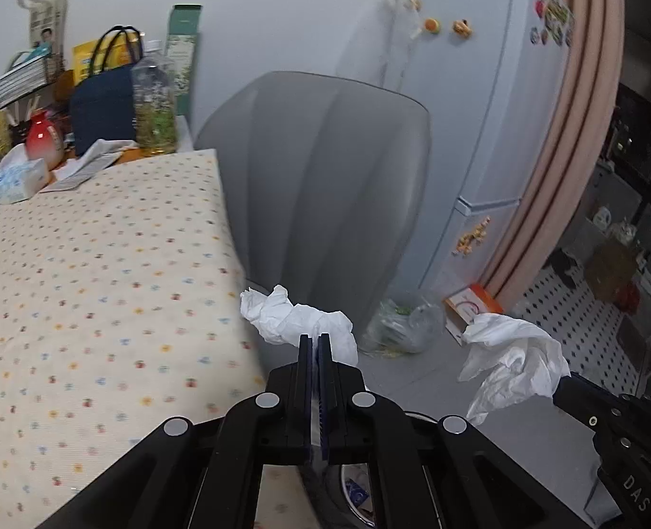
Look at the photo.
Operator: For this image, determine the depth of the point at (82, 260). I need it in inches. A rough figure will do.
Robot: About 10 inches.
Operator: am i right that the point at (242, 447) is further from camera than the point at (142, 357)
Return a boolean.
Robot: False
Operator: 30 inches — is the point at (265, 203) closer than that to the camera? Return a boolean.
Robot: True
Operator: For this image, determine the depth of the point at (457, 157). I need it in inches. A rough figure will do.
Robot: About 32 inches.
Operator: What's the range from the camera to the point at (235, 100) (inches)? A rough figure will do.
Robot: About 20 inches.
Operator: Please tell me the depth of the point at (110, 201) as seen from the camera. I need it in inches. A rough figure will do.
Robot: About 13 inches.
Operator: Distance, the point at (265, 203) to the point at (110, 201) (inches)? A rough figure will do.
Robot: About 12 inches.
